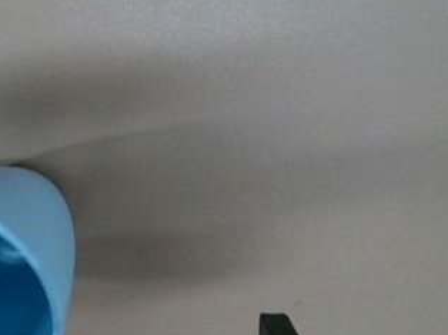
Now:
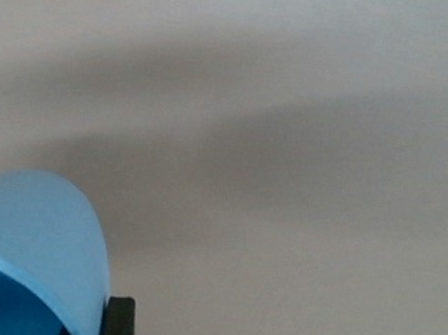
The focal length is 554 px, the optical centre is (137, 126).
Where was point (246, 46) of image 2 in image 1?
[12, 79]
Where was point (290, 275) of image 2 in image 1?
[84, 323]
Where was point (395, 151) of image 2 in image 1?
[177, 184]
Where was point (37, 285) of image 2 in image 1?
moved
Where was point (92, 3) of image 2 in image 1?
out of view
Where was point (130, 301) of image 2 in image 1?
on the gripper
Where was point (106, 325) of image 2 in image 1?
on the gripper
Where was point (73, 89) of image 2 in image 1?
out of view
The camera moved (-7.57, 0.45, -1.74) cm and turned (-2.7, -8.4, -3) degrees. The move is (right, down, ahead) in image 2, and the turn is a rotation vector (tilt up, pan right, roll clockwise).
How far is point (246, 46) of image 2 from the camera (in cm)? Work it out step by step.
Match in image 1: (12, 79)
Lens distortion: small
Corrected for the turn = (12, 79) rotated by (2.7, 8.4, 3) degrees = (98, 50)
Shift in x = 98 - 246 = -148 px
Pixels from centre = 98 - 137 = -39 px
Depth = (focal length * move right - pixels from centre * move ahead) / shift = (554 * (-7.57) - (-39) * (-1.74)) / (-148) = (-4193.78 - 67.86) / (-148) = -4261.64 / (-148) = 28.8 cm
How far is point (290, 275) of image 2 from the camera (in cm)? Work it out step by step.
Match in image 1: (84, 323)
Lens distortion: small
Corrected for the turn = (84, 323) rotated by (2.7, 8.4, 3) degrees = (156, 292)
Shift in x = 156 - 290 = -134 px
Pixels from centre = 156 - 137 = 19 px
Depth = (focal length * move right - pixels from centre * move ahead) / shift = (554 * (-7.57) - 19 * (-1.74)) / (-134) = (-4193.78 - (-33.06)) / (-134) = -4160.72 / (-134) = 31.1 cm
